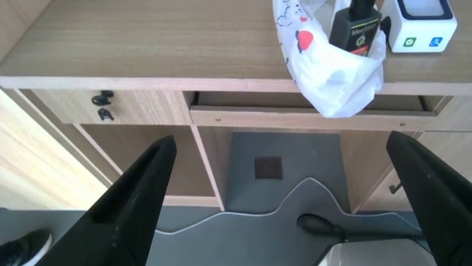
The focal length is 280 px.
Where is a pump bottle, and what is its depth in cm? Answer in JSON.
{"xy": [357, 30], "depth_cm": 38.5}
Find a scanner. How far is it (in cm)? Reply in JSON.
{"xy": [421, 24], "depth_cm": 44.7}
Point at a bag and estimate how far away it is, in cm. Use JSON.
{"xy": [334, 74], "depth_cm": 35.7}
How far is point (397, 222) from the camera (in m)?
1.022
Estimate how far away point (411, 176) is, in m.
0.109
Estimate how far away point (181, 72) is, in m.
0.464
